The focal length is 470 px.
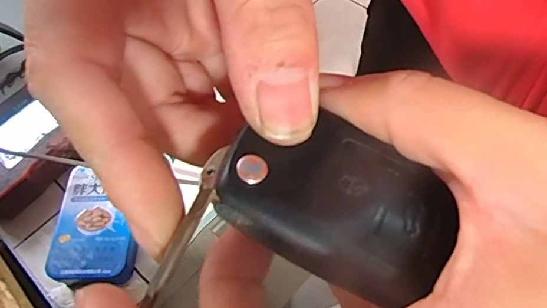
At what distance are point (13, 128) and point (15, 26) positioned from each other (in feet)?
0.341

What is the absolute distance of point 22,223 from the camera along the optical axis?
16.16 inches

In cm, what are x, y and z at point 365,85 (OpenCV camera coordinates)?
(2.0, -1.5, 10.2)

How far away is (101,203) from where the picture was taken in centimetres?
38.8

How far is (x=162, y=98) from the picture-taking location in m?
0.118

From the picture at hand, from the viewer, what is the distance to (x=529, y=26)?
0.217 meters

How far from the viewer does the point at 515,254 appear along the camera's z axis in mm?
75

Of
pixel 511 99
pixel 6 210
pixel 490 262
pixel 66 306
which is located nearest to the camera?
pixel 490 262

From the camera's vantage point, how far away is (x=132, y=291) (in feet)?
1.225

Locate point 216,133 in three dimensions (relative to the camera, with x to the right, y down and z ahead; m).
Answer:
(-0.014, -0.005, 0.114)

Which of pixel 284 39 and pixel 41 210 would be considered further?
pixel 41 210

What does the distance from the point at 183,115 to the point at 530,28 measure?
0.181 metres

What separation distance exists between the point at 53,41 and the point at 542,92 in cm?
21.5

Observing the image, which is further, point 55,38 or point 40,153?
point 40,153

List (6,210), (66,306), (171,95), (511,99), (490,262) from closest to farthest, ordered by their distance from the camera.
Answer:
1. (490,262)
2. (171,95)
3. (511,99)
4. (66,306)
5. (6,210)

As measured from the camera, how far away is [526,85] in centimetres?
22.6

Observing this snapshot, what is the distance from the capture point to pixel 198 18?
137 millimetres

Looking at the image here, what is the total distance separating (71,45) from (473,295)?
3.27 inches

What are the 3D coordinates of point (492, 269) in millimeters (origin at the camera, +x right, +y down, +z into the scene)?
(34, 18, 74)

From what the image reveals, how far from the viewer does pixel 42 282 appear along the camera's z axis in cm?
38.0

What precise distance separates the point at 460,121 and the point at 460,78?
0.161m

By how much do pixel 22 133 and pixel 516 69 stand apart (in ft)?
1.353

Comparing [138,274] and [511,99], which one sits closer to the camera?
[511,99]
